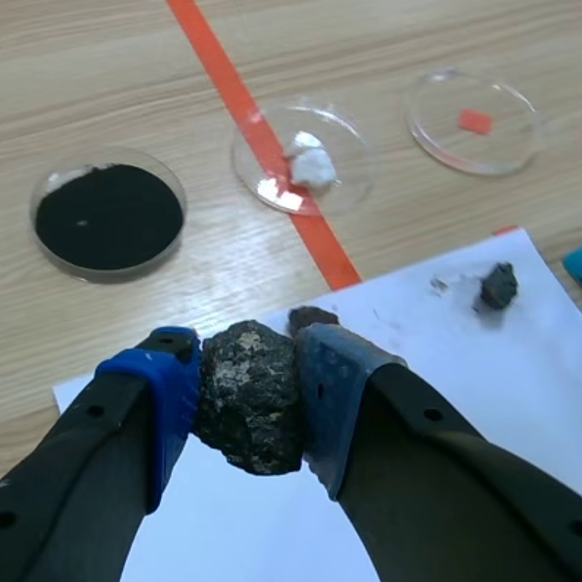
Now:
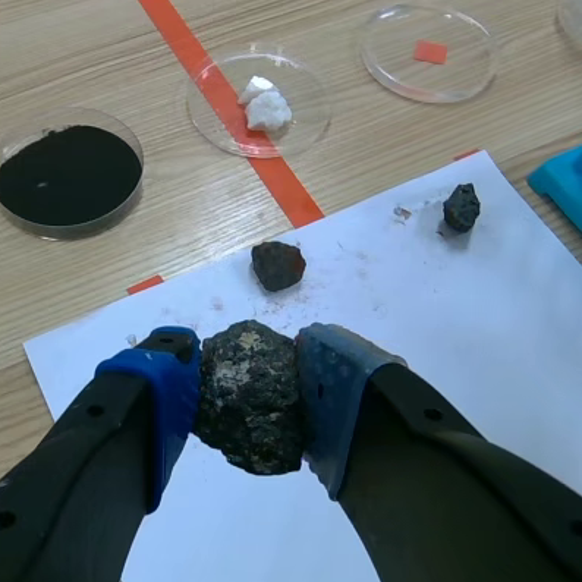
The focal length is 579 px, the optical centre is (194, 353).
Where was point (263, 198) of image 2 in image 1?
[302, 257]
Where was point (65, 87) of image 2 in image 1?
[111, 122]
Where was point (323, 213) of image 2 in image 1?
[360, 278]
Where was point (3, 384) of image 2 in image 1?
[30, 429]
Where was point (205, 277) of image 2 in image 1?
hidden
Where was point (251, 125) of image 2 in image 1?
[295, 181]
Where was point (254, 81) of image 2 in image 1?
[300, 136]
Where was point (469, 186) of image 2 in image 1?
[508, 266]
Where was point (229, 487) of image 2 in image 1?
[252, 556]
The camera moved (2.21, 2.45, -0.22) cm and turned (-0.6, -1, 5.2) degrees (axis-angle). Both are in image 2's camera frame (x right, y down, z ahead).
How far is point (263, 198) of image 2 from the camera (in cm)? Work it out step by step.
In image 1: (302, 257)
Lens distortion: small
Without the rotation = (302, 257) rotated by (0.6, 1, -5.2) degrees = (303, 241)
Parallax in y = 241 - 198 = 43 px
Pixels from centre = 241 - 353 = -112 px
Depth = (focal length × move down - pixels from centre × move ahead) / parallax = (579 × 2.45 - (-112) × (-0.22)) / 43 = (1418.55 - 24.64) / 43 = 1393.91 / 43 = 32.4 cm
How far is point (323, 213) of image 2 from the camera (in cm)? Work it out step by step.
In image 1: (360, 278)
Lens distortion: small
Without the rotation = (360, 278) rotated by (0.6, 1, -5.2) degrees = (363, 256)
Parallax in y = 256 - 213 = 43 px
Pixels from centre = 256 - 353 = -97 px
Depth = (focal length × move down - pixels from centre × move ahead) / parallax = (579 × 2.45 - (-97) × (-0.22)) / 43 = (1418.55 - 21.34) / 43 = 1397.21 / 43 = 32.5 cm
